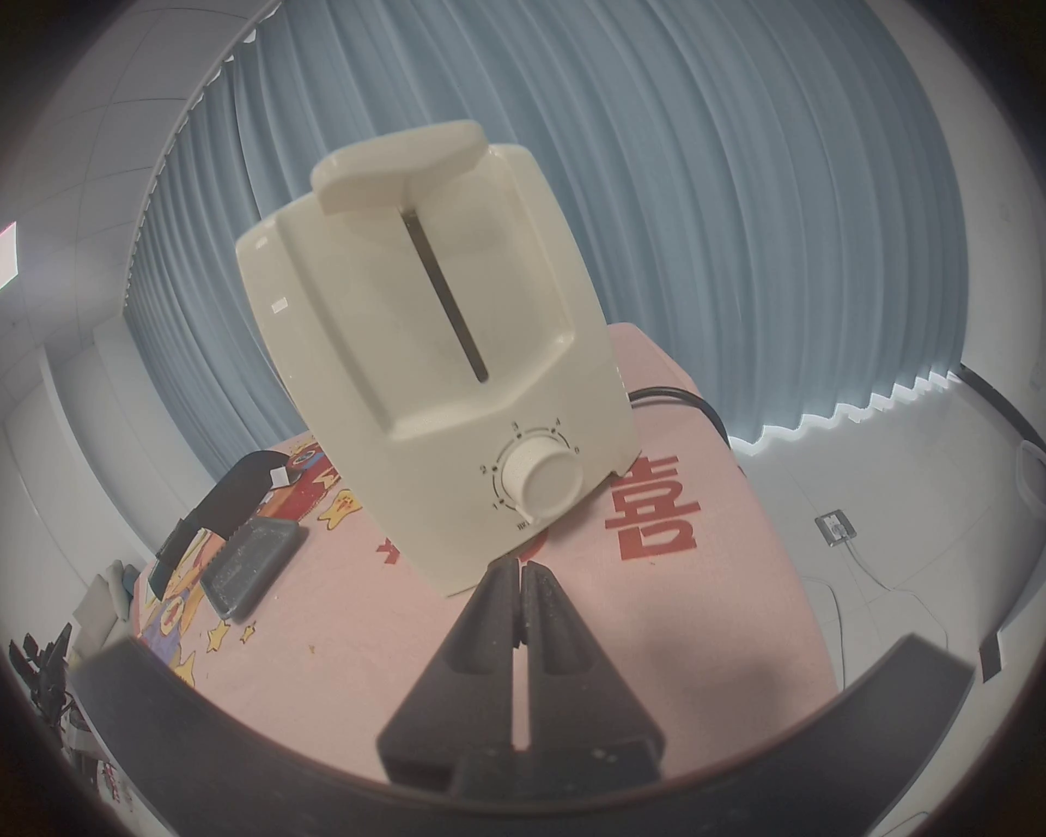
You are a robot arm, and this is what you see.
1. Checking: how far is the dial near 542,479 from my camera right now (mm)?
100 mm.
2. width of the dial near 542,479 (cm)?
2.8 cm.
